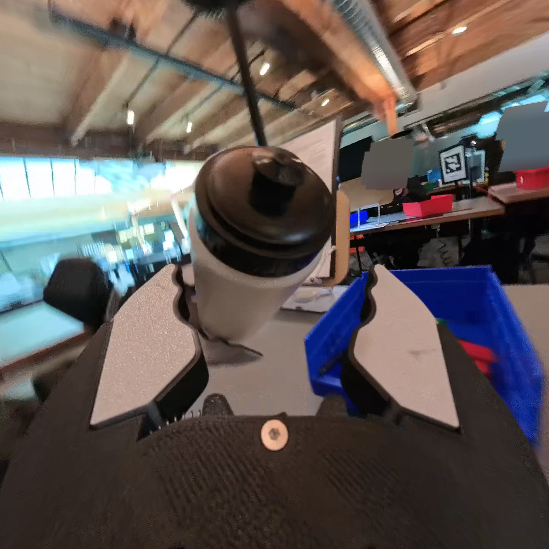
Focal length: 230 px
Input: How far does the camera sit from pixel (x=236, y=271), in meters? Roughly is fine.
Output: I'd estimate 0.10 m.
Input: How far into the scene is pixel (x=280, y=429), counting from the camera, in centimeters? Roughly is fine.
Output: It's roughly 5 cm from the lens.
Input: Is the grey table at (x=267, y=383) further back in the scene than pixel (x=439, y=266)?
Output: no
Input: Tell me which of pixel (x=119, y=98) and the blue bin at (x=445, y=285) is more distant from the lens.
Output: It's pixel (x=119, y=98).
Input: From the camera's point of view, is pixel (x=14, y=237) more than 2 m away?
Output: yes
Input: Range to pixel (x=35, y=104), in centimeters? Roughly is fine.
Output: 348 cm.
